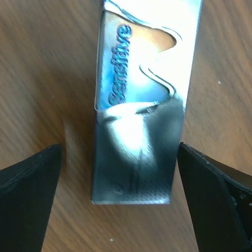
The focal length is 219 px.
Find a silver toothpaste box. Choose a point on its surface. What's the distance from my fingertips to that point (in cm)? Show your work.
Where the fingertips would meet: pixel (118, 148), depth ≈ 14.9 cm
Silver toothpaste box: pixel (139, 96), depth ≈ 11.4 cm
Ahead = object depth - fingertip depth = 11.4 - 14.9 = -3.5 cm
Right of the fingertips ≈ 1.1 cm
Down from the fingertips ≈ -3.1 cm
Distance = √(ahead² + right² + down²) = √((-3.5)² + 1.1² + (-3.1)²) = 4.8 cm
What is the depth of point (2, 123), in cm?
14.9
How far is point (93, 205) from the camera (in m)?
0.17
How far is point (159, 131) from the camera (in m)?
0.12
